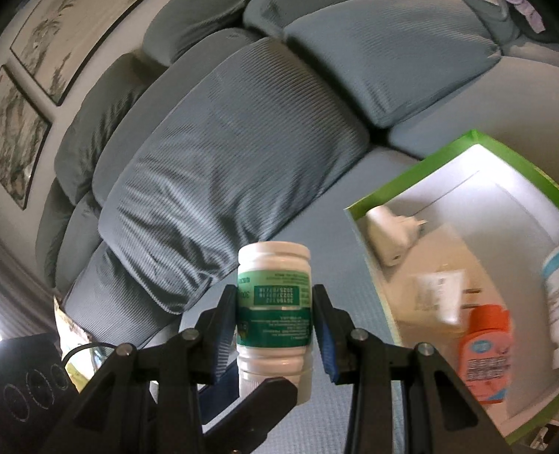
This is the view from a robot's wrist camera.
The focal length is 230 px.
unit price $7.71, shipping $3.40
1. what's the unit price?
$7.71
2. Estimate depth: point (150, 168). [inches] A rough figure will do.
16
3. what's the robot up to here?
Handling a small bottle near a bin
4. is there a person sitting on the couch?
No, nobody's sitting there.
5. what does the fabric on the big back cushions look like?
It's grey with fine ribbed lines, a bit like corduroy.
